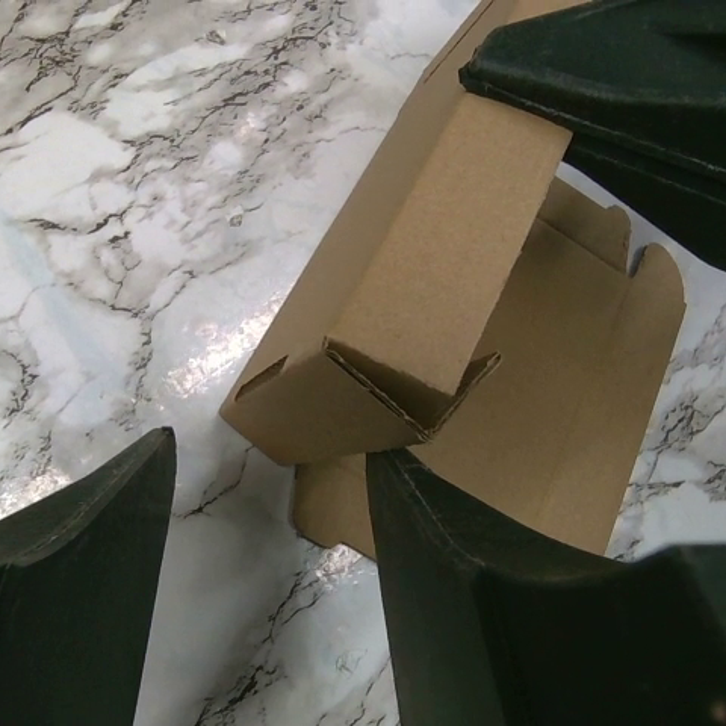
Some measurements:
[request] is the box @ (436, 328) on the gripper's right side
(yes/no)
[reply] Yes
